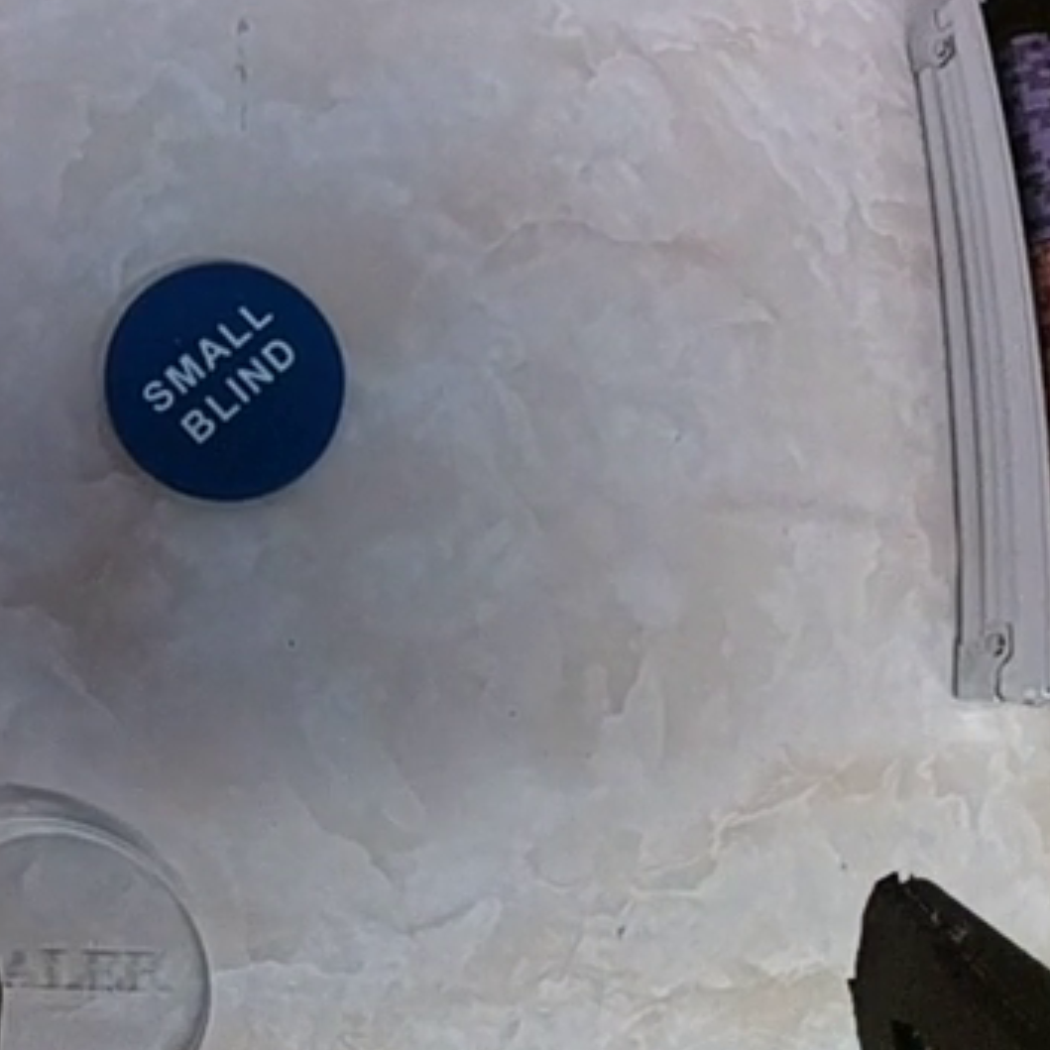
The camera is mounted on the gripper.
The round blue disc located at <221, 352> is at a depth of 21 cm.
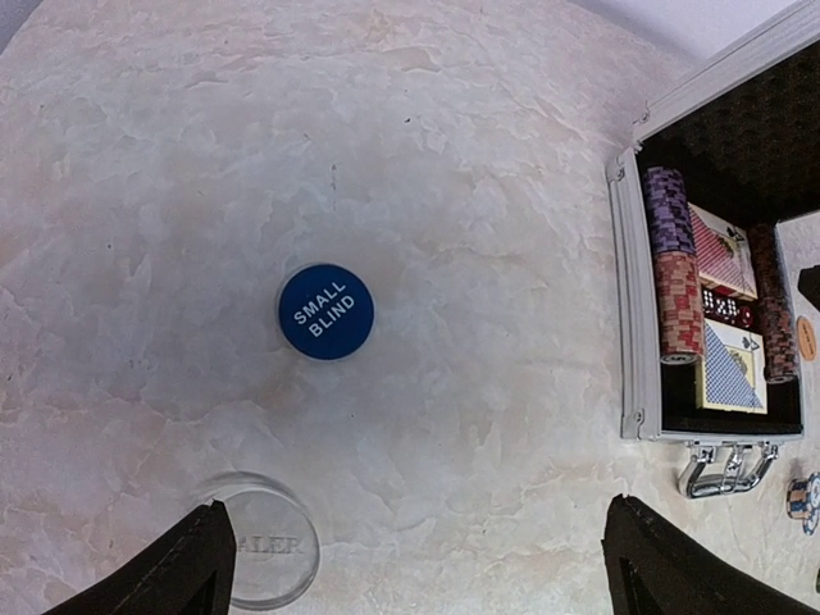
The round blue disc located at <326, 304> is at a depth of 23 cm.
